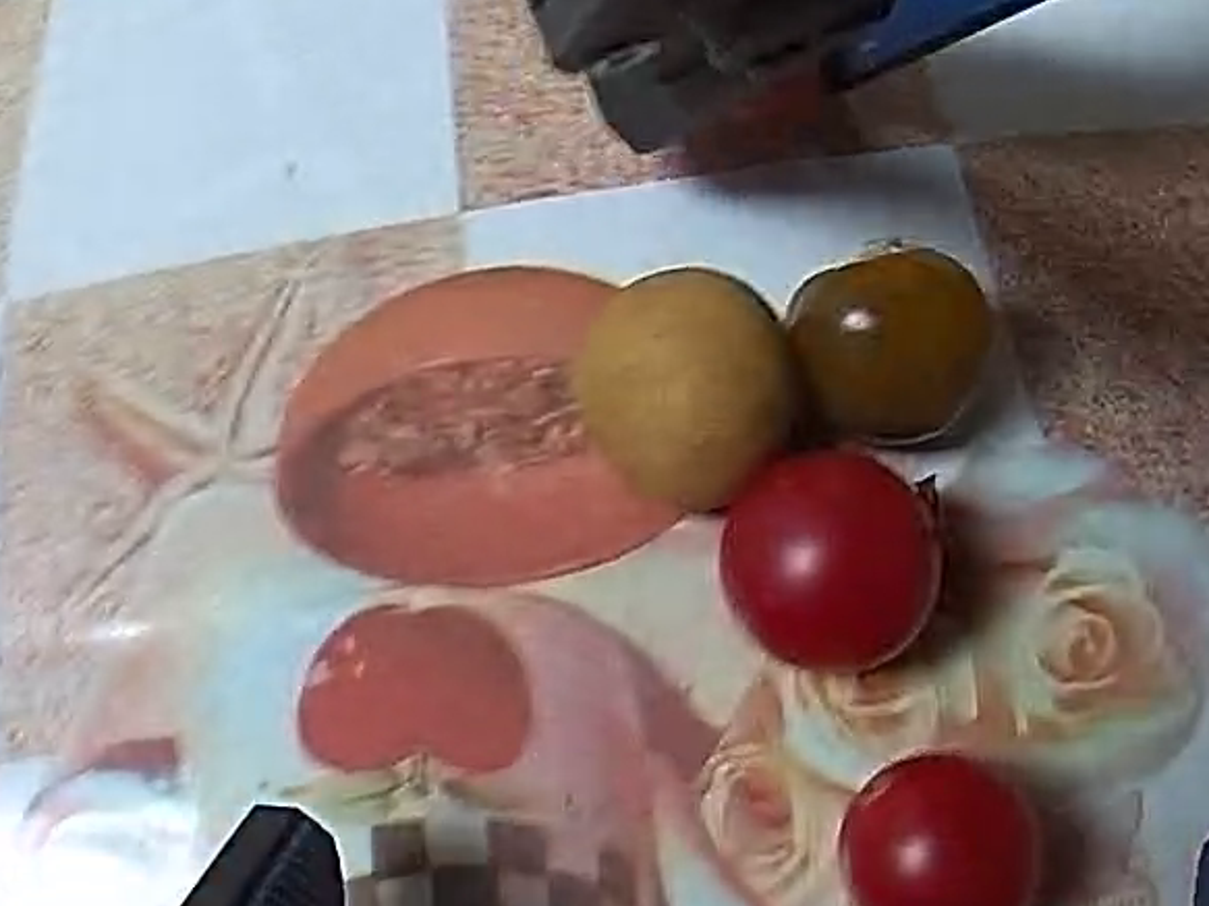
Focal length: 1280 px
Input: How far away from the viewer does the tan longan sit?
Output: 129 millimetres.
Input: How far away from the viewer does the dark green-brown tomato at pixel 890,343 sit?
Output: 135 millimetres.
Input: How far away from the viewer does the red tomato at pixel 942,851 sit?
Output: 116 millimetres.
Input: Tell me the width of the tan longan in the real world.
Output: 24 millimetres.
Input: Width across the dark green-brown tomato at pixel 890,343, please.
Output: 22 millimetres.
